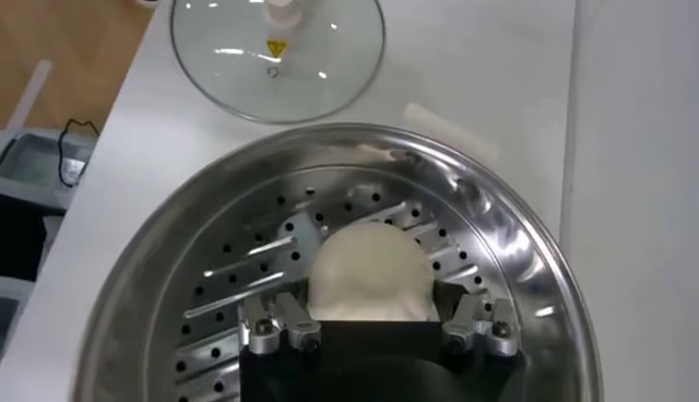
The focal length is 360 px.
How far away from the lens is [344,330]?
0.16 m

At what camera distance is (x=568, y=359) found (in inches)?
8.68

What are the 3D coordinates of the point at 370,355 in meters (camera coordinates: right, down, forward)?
(0.007, 0.062, 0.145)

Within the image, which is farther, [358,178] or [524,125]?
[524,125]

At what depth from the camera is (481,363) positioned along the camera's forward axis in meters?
0.14

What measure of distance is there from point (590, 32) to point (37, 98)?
156.9cm

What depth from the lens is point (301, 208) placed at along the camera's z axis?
28.8 cm

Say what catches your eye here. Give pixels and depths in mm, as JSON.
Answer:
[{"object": "baozi", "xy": [369, 271], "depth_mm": 219}, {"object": "perforated floor", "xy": [235, 273], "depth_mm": 270}]

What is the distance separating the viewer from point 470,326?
156 mm

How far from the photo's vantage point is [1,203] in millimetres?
737

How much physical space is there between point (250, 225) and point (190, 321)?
8.1 centimetres

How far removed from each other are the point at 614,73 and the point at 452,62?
20.8cm

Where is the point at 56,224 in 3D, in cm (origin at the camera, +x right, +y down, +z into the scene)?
(-70.3, 5.2, 83.8)

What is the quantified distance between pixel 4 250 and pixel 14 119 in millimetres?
674

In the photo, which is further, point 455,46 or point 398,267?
point 455,46

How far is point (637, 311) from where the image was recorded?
36.4 cm

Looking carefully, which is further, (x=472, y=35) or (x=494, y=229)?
(x=472, y=35)

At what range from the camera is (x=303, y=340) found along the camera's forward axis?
0.481 ft
